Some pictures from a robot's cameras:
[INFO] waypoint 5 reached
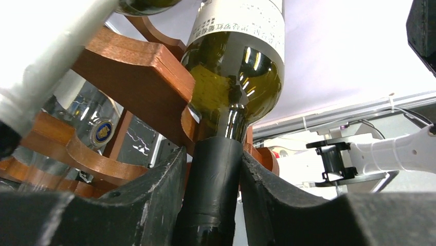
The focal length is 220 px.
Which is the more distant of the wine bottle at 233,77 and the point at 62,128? The point at 62,128
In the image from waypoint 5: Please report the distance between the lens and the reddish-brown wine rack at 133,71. 94 mm
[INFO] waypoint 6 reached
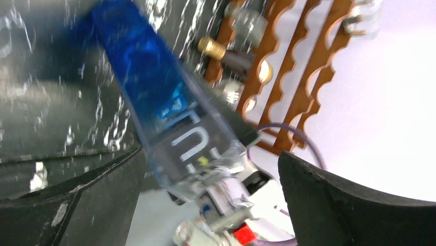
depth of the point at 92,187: 83 mm
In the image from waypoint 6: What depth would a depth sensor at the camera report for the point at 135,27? 243 mm
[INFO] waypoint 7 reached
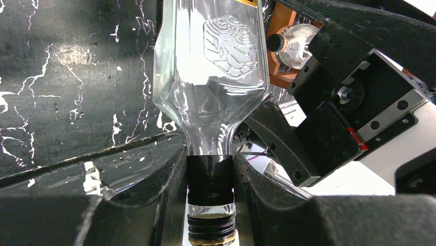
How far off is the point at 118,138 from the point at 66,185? 75 mm
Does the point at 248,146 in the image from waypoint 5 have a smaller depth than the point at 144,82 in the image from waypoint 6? Yes
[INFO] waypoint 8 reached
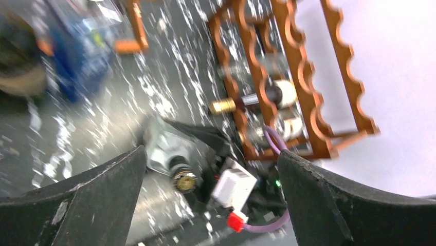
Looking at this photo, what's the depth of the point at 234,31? 703 mm
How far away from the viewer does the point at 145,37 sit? 500 mm
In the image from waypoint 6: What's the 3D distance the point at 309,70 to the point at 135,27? 337 mm
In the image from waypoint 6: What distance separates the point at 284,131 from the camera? 461 mm
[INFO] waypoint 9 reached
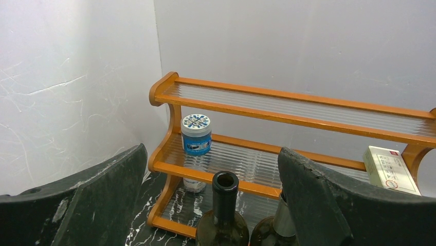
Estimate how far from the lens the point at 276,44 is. 537 mm
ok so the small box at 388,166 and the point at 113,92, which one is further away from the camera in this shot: The point at 113,92
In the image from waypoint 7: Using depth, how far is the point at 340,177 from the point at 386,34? 382 mm
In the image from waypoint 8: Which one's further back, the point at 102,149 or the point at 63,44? The point at 102,149
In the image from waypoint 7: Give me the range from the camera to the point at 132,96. 259 mm
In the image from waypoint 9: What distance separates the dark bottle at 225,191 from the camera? 233 mm
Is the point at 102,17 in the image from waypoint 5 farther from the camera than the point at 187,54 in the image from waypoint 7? No
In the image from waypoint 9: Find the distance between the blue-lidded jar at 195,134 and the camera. 446 mm
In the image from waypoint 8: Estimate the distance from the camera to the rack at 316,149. 446 mm
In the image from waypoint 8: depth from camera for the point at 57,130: 418 mm
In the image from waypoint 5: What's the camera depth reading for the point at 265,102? 139 mm
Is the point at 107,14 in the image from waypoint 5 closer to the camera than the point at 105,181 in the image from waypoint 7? Yes
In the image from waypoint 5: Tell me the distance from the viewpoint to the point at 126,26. 361 mm
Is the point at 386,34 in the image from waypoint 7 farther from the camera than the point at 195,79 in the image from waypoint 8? No
